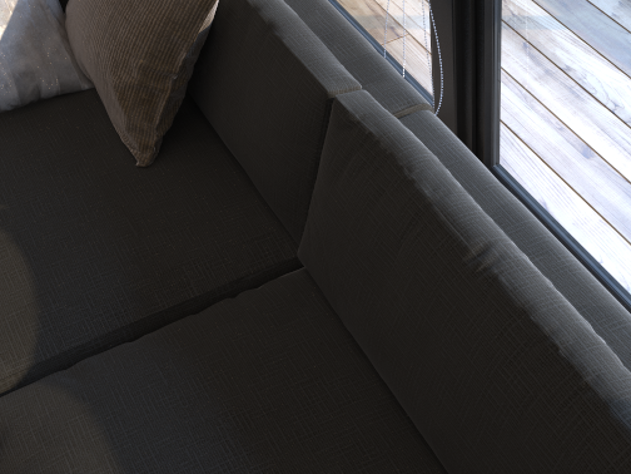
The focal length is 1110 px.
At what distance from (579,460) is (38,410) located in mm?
930

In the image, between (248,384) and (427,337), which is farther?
(248,384)

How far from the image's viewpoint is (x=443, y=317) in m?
1.61

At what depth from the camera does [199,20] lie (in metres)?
2.12

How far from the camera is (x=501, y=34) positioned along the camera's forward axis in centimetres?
237

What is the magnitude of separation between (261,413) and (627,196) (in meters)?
0.86

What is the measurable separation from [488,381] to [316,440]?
353 mm

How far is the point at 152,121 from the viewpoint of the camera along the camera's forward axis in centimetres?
227

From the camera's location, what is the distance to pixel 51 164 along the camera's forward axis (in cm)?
231

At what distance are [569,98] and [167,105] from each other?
2.66 feet

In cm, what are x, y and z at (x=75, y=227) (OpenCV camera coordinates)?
(-47, -2, 217)

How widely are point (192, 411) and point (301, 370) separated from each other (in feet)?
0.64

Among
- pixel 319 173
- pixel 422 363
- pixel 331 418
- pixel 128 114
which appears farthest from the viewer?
pixel 128 114

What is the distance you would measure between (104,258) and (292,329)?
0.42 meters

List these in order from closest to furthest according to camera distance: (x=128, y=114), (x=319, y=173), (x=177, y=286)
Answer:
(x=319, y=173) → (x=177, y=286) → (x=128, y=114)

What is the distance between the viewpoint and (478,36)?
243 cm

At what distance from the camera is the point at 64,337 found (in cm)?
200

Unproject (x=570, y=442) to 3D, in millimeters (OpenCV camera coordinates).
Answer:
(322, 259, 1412)

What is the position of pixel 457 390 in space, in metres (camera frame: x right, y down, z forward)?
(0.20, 0.22, 1.59)

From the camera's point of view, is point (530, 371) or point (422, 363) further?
point (422, 363)

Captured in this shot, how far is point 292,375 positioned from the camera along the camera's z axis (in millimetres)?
1864

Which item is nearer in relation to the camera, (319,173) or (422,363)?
(422,363)

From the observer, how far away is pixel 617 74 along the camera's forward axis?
2.03m
